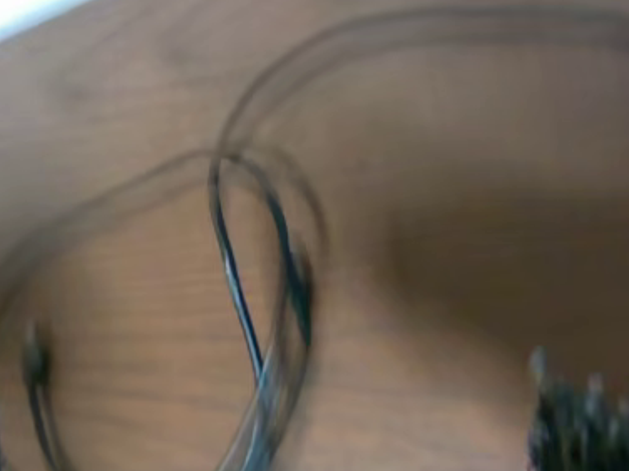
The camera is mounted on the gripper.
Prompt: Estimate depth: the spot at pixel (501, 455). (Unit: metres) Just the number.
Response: 0.200

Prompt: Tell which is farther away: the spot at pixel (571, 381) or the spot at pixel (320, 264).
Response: spot at pixel (320, 264)

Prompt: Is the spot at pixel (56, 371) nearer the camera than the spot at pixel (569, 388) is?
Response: No

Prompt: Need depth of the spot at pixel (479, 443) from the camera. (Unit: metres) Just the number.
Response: 0.203

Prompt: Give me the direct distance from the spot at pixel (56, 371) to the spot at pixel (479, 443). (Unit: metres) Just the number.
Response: 0.214

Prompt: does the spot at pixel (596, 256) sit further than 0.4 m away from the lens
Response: No

